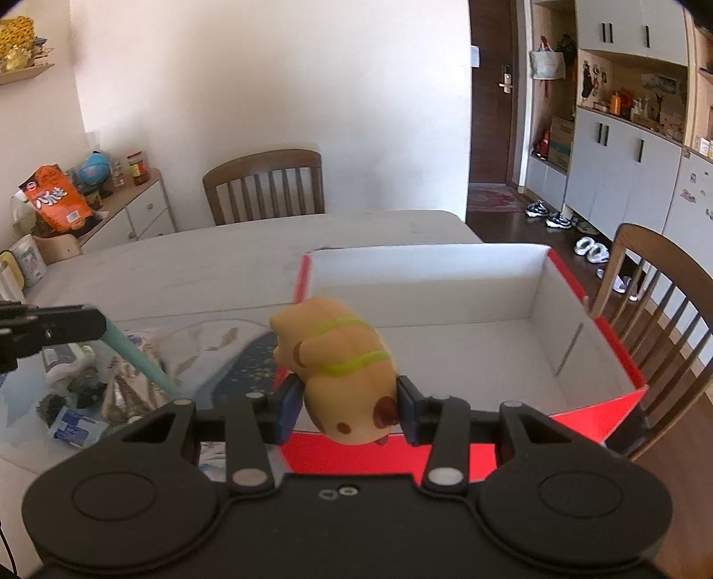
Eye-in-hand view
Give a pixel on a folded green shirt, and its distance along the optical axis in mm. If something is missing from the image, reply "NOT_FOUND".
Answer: NOT_FOUND
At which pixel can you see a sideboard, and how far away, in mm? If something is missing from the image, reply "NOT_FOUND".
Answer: column 133, row 214, 996 millimeters
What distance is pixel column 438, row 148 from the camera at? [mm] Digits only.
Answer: 1203
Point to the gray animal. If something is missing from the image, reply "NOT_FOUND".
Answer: NOT_FOUND
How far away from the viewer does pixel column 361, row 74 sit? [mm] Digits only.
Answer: 1011
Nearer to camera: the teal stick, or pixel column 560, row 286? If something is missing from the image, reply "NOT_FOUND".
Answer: teal stick
